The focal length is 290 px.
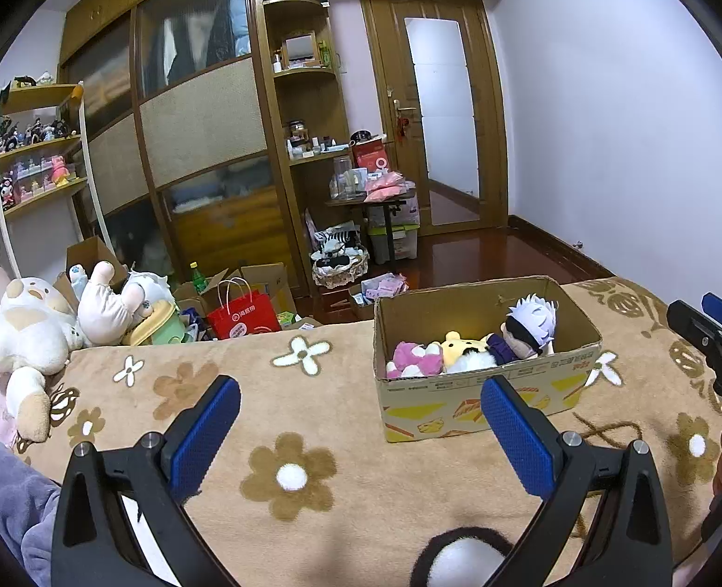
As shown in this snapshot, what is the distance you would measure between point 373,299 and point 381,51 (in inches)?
62.67

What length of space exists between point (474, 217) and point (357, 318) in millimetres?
1359

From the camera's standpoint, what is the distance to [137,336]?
657mm

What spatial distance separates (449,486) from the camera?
0.753ft

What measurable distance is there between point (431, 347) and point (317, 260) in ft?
3.454

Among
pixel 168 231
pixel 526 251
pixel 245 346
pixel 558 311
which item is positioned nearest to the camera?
pixel 558 311

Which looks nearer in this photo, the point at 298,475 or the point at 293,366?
the point at 298,475

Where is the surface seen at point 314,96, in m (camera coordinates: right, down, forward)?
(-0.240, -1.015, 1.216)

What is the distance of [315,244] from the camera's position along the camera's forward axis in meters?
1.423

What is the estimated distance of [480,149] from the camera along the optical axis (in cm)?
172.9

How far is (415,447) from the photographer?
0.278 metres

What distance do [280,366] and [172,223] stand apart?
1305 mm

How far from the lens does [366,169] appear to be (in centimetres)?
124.2

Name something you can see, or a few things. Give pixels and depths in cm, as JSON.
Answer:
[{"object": "tan flowered blanket", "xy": [319, 410], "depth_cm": 34.5}]

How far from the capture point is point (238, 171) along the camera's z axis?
1224 millimetres

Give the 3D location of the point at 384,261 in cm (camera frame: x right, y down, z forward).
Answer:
(13.6, -18.1, 164.0)

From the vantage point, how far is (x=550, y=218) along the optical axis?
154.5cm

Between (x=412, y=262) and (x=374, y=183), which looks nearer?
(x=374, y=183)
